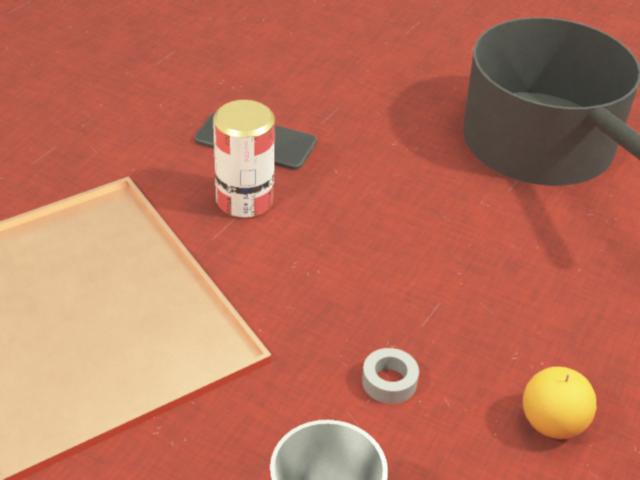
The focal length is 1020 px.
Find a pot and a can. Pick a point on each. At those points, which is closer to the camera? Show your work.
Pot: pixel (554, 79), depth: about 134.3 cm
Can: pixel (244, 158), depth: about 109.6 cm
Depths: 109.6 < 134.3
Answer: can
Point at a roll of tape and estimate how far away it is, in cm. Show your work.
Position in the image: (385, 387)
Edges: (363, 372), (417, 378)
Size in pixels = sqrt((417 - 363)^2 + (378 - 372)^2) = 54 px
Actual size: about 5.3 cm
Depth = focal length * actual size / size in pixels = 1020 * 5.3 / 54 = 100.1 cm
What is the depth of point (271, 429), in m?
0.943
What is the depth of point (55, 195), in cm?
117.3
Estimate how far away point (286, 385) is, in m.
0.982
